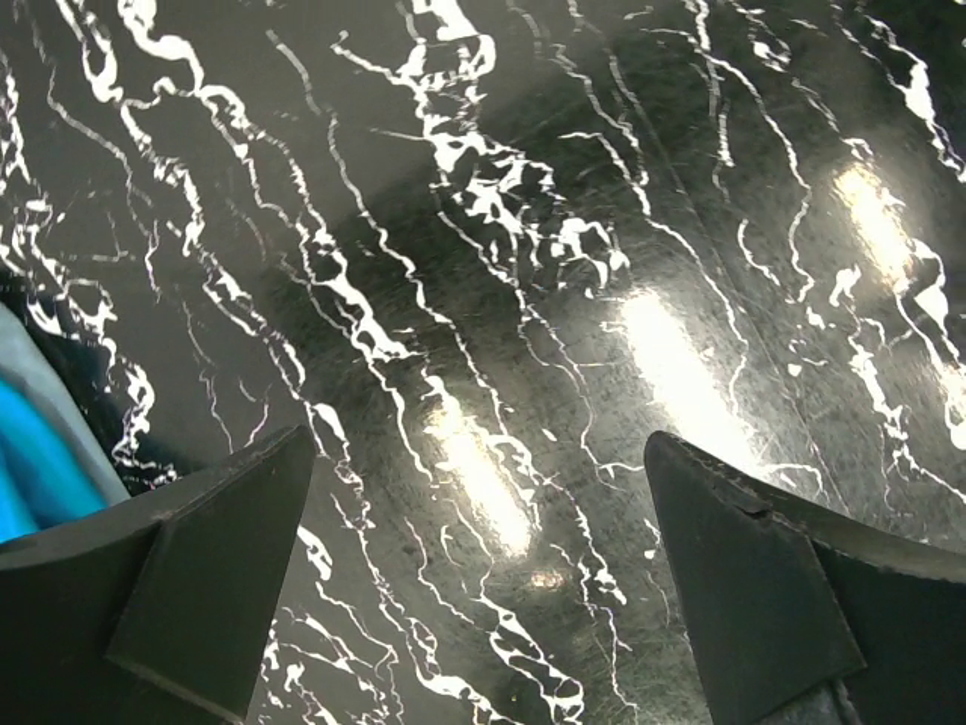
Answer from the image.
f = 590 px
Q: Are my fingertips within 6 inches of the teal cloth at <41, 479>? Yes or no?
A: No.
